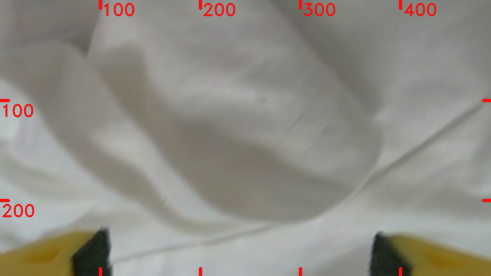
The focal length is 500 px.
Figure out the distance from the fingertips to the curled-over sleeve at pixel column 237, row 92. ~2 inches.
